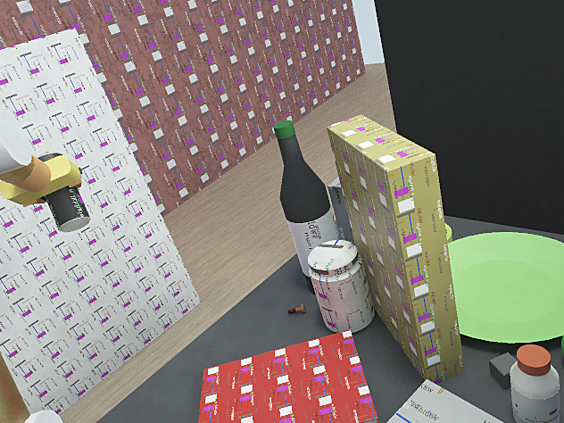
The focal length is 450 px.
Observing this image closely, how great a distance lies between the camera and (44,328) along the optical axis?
175.0 cm

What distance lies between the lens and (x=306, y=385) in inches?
23.48

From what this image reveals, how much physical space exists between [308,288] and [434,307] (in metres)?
0.322

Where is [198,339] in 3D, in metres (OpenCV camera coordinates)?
(-0.142, 0.218, 0.775)

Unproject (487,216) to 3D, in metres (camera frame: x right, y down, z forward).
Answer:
(0.488, 0.012, 1.079)

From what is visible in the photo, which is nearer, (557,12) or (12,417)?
(12,417)

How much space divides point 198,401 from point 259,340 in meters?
0.131

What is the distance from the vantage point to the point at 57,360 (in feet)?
5.916

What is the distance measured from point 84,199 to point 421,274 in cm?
159.1

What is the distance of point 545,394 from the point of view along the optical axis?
0.454 meters

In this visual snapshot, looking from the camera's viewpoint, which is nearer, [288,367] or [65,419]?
[288,367]

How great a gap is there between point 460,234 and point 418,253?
1.275ft

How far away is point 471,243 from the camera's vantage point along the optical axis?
30.22 inches

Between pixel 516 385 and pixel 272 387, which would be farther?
pixel 272 387

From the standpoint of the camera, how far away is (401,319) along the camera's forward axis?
0.581 meters

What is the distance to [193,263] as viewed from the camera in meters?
2.616

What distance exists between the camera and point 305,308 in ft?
2.521
